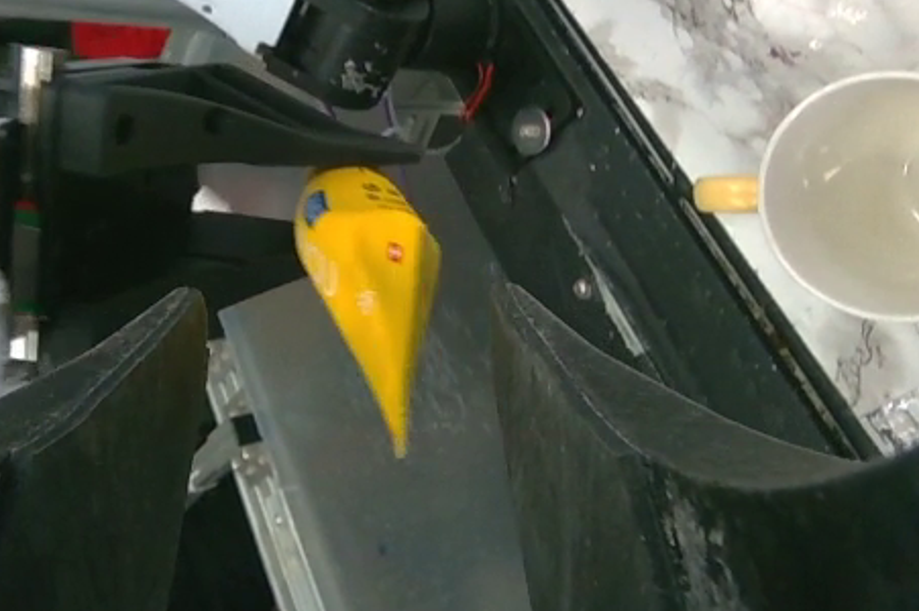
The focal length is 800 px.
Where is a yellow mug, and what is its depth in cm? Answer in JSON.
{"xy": [903, 196], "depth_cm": 34.1}
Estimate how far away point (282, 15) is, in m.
0.429
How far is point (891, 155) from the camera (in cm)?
33.1
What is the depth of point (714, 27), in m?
0.405
